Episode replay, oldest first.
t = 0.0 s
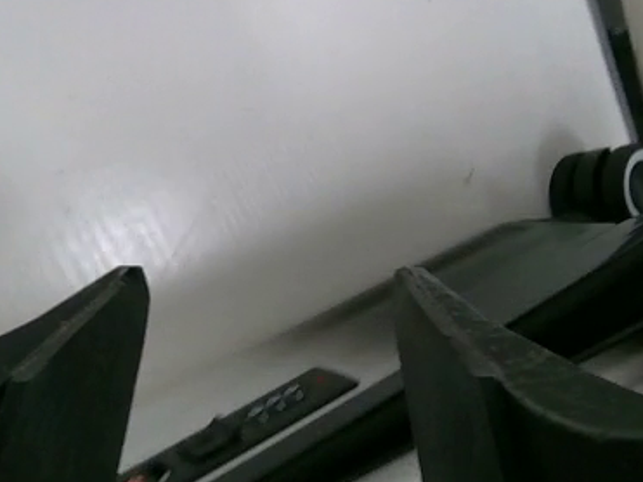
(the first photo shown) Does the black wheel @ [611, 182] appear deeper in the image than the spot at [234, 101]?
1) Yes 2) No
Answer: 1) Yes
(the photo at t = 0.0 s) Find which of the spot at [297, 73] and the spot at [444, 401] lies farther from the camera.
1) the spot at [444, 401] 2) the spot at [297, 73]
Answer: 2) the spot at [297, 73]
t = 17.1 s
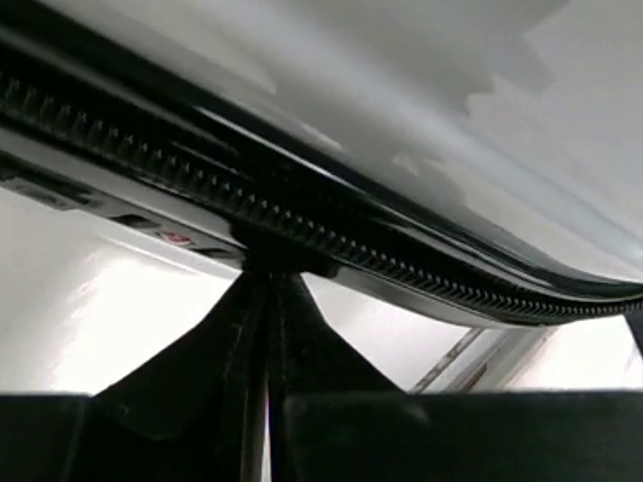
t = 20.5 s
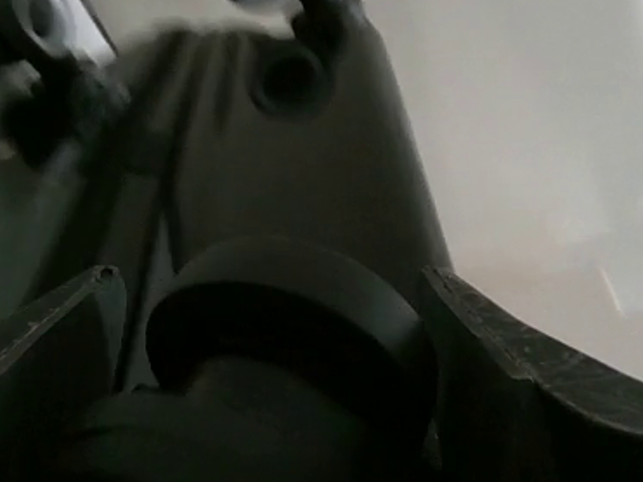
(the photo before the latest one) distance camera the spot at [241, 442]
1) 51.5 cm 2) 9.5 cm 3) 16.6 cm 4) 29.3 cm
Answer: 2) 9.5 cm
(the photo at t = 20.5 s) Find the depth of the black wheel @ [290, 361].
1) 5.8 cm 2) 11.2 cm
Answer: 2) 11.2 cm
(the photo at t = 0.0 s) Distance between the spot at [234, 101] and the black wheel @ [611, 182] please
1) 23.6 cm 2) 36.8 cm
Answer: 1) 23.6 cm
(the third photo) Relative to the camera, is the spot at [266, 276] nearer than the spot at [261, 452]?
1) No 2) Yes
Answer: 1) No
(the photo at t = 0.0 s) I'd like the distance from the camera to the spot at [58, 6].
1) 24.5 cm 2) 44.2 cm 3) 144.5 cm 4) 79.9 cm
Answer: 1) 24.5 cm
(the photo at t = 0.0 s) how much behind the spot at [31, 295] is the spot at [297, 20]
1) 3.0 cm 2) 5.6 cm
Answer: 2) 5.6 cm
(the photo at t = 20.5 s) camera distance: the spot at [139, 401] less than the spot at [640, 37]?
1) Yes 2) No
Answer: 1) Yes
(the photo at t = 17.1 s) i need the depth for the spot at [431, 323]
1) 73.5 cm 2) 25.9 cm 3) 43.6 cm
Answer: 2) 25.9 cm
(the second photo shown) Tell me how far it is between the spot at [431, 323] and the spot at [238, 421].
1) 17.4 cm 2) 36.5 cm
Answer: 1) 17.4 cm
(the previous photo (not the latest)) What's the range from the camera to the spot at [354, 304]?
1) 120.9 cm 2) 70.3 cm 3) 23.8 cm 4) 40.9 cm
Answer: 3) 23.8 cm
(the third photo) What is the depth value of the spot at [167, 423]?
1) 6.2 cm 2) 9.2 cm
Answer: 2) 9.2 cm
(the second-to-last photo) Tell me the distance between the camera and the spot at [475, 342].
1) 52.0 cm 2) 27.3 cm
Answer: 2) 27.3 cm
